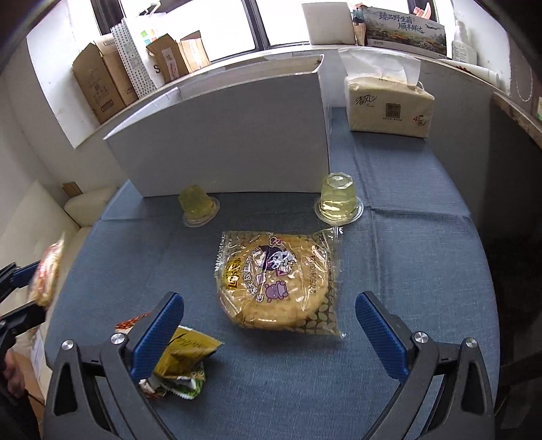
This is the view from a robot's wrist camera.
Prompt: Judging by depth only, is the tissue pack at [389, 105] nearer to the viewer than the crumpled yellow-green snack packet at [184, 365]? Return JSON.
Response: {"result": false}

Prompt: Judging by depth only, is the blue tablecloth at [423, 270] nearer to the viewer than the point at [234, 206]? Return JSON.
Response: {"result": true}

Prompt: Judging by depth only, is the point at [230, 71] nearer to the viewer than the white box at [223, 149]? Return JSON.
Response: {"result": false}

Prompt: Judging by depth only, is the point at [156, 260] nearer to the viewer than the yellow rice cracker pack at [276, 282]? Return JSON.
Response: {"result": false}

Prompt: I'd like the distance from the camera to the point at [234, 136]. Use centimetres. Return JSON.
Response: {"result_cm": 17.5}

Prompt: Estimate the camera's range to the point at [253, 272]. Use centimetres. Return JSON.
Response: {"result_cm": 14.5}

